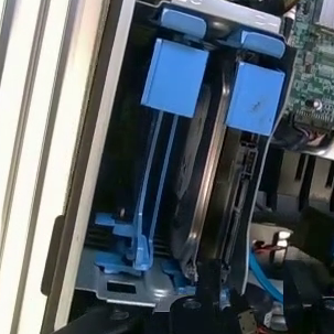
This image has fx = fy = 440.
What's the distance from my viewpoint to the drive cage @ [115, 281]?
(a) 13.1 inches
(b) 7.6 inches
b

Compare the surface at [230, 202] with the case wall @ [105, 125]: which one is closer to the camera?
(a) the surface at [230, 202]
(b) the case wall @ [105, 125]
b

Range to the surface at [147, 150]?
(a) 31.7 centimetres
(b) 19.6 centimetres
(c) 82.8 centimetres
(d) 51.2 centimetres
b

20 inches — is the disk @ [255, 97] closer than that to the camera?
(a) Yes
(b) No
a

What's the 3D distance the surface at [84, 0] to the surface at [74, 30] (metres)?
0.022 metres.

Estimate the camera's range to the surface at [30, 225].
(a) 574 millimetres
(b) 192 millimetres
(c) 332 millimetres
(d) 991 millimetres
c

